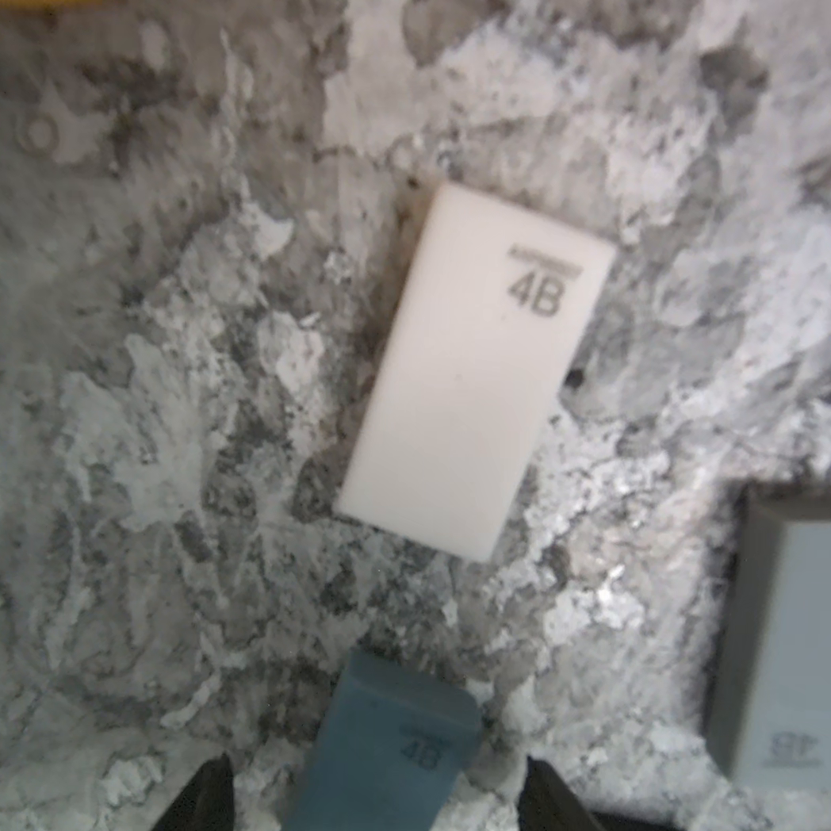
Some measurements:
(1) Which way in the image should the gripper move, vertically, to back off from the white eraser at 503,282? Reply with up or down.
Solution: down
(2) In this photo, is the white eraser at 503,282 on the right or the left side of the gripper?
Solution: right
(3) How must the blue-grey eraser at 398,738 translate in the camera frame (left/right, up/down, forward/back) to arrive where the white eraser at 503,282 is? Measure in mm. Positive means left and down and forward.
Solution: [-12, -64, -20]
